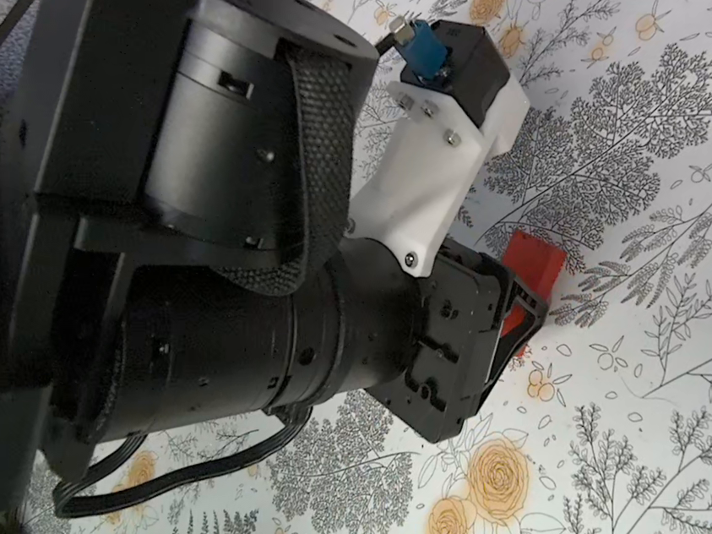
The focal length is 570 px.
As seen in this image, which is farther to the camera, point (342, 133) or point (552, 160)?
point (552, 160)

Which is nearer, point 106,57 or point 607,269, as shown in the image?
point 106,57

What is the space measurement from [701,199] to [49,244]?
25.2 cm

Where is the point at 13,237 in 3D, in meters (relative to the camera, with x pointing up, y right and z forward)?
(0.007, -0.073, 0.152)

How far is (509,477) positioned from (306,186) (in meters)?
0.207

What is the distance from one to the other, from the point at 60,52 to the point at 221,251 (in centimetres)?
5.3

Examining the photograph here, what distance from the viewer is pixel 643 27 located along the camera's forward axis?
0.928 feet

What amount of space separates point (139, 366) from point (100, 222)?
39mm

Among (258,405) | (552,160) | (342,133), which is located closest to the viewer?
(342,133)

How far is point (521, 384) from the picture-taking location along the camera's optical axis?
299 millimetres

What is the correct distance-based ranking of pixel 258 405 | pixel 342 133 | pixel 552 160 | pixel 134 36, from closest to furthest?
1. pixel 134 36
2. pixel 342 133
3. pixel 258 405
4. pixel 552 160

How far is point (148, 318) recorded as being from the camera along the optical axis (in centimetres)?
16.9

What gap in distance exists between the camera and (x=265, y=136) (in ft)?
0.498

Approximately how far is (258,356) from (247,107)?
7.4 centimetres

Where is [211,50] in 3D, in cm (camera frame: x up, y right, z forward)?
(4.7, -3.1, 14.2)

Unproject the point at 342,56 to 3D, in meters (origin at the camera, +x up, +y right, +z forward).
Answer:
(0.051, -0.002, 0.152)

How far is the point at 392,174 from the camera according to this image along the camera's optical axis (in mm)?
234

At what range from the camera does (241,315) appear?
7.23 inches

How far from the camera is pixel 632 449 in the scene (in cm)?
24.8

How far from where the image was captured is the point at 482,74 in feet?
0.732

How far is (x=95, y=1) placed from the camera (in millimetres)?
133

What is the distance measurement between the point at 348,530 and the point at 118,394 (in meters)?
0.242

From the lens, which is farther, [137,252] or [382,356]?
[382,356]
